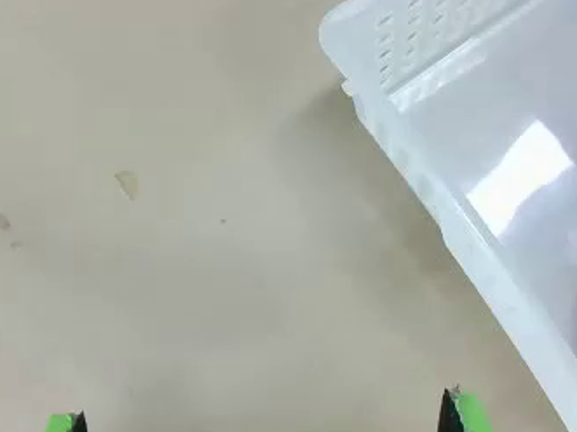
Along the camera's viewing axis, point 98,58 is 0.27m out.
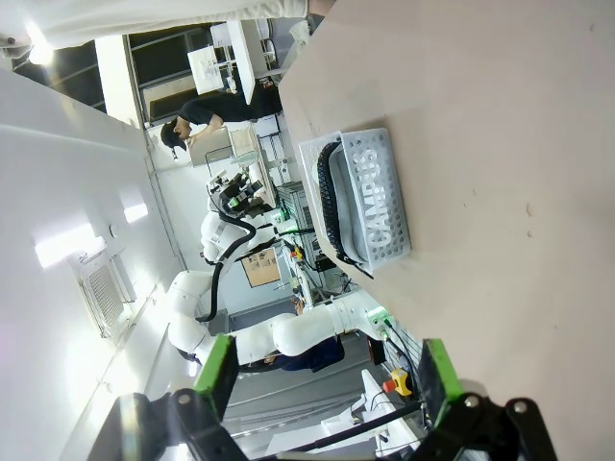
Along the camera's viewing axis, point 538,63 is 0.19m out.
